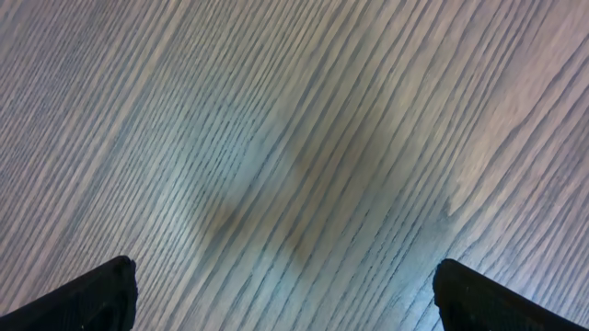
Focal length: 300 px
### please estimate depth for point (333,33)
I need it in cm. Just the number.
18.7

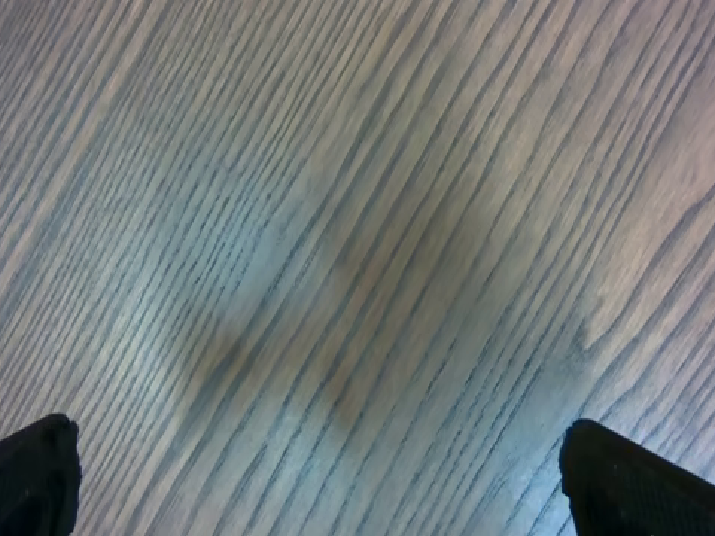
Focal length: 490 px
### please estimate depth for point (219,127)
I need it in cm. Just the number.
19.1

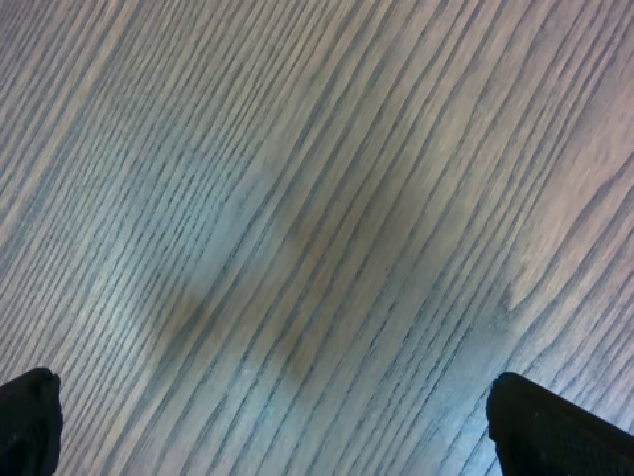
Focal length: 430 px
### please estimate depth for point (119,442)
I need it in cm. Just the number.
18.7

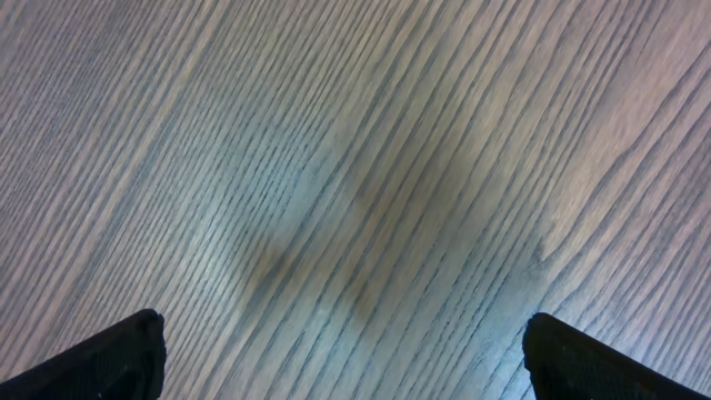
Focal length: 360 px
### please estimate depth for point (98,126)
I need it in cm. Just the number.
19.4

